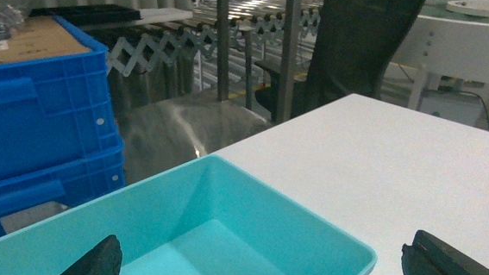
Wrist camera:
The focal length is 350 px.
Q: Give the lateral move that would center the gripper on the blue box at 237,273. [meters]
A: Left by 0.007 m
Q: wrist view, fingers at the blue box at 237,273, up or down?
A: Down
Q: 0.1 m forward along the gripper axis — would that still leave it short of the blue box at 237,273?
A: Yep
